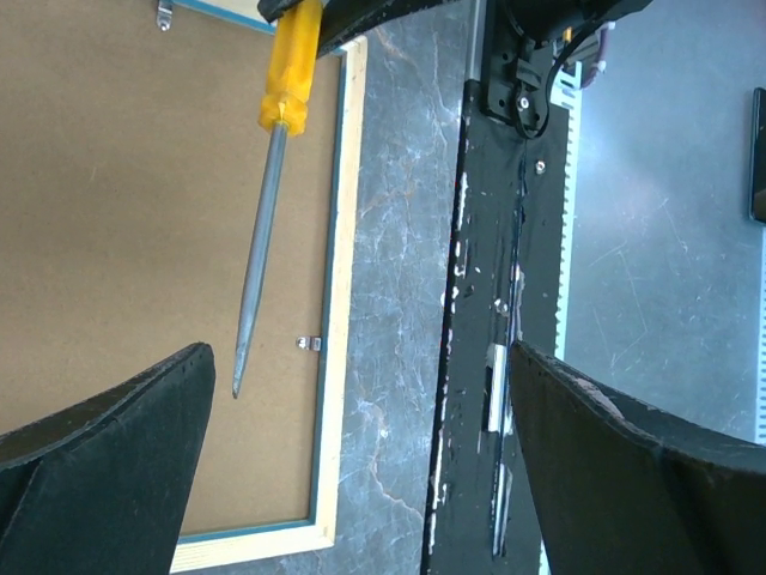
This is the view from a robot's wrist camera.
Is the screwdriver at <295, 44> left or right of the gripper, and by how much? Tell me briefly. 2.2 cm left, approximately.
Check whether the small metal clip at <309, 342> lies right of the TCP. no
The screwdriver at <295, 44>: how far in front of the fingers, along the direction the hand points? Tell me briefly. Something like 10.0 cm.
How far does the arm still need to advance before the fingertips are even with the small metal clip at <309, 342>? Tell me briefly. 10.5 cm.
